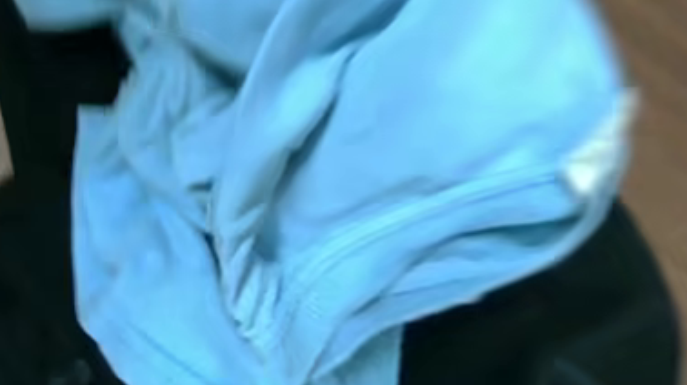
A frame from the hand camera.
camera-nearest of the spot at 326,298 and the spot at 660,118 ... spot at 326,298
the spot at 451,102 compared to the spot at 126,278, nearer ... spot at 451,102
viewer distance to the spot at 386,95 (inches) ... 6.0
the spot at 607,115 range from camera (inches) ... 6.4
